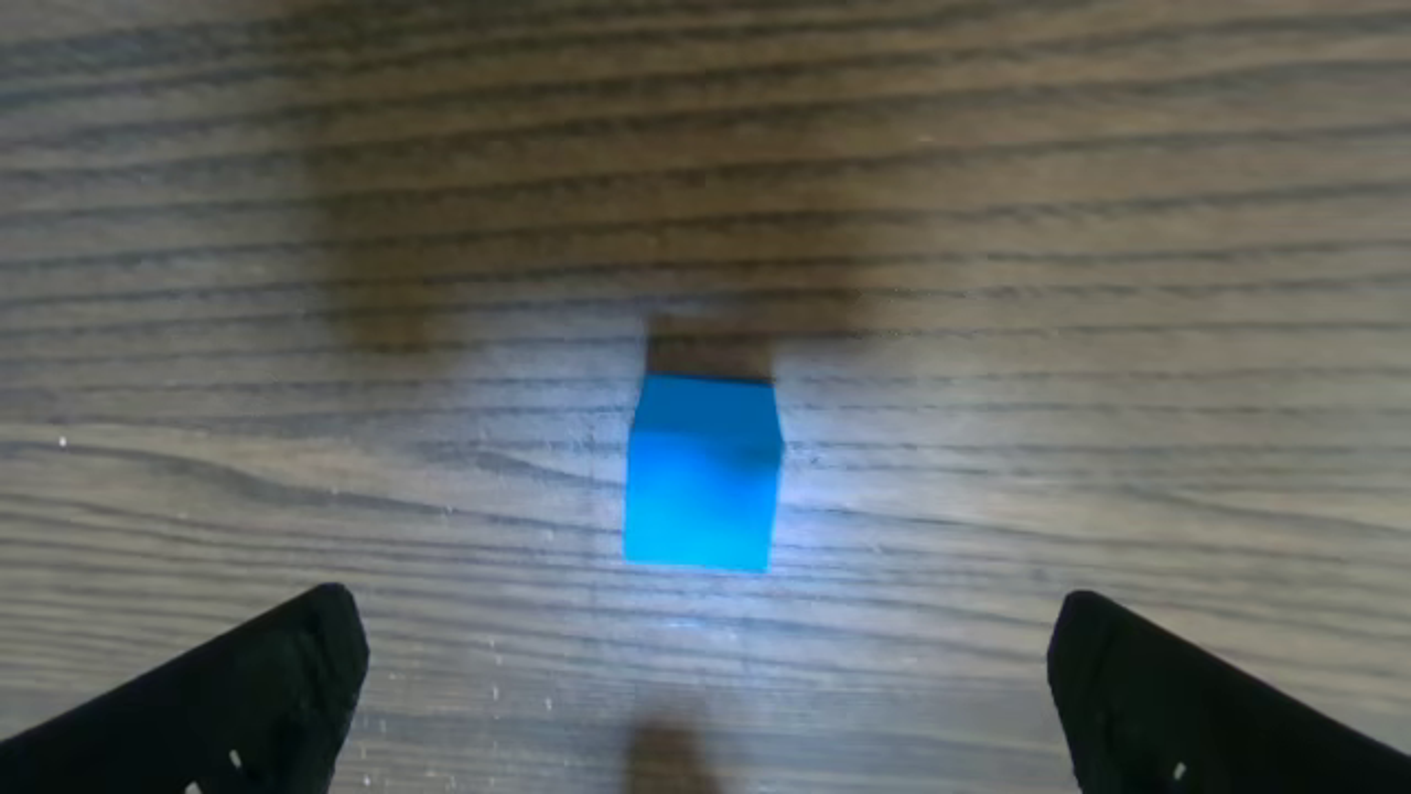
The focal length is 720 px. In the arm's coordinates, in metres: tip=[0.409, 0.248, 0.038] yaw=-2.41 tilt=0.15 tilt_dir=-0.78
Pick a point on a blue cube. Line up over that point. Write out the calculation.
Blue cube: pixel (708, 442)
Going straight down, the gripper lands at: (708, 522)
Offset right in the image ≈ 0.000 m
Offset up in the image ≈ 0.015 m
Image right, in the arm's axes = (cos(yaw), sin(yaw)) = (cos(-2.41), sin(-2.41)) = (-0.744, -0.668)
Image up, in the arm's axes = (-sin(yaw), cos(yaw)) = (0.668, -0.744)
Move = offset right × image right + offset up × image up = 0.000 × (-0.744, -0.668) + 0.015 × (0.668, -0.744) = (0.010, -0.011) m
Goal = tip + move = (0.409, 0.248) + (0.010, -0.011) = (0.419, 0.237) m
Length of the move = √(0.010² + (-0.011)²) = 0.015 m
Already lined up (within 0.02 m)? 0.015 < 0.02, so yes
